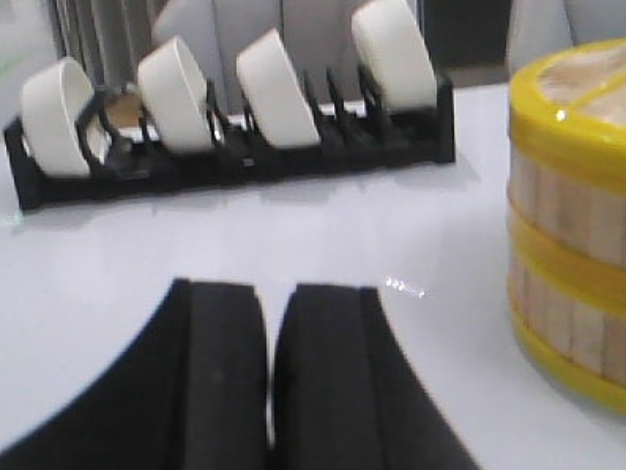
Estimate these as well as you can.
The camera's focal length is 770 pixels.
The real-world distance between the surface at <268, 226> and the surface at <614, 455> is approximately 13 inches.
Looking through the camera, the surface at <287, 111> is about 27 inches away.
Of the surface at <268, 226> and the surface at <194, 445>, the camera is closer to the surface at <194, 445>.
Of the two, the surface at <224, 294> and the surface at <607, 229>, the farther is the surface at <607, 229>.
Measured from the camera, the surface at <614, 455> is 15 inches away.
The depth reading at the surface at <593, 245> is 15 inches.
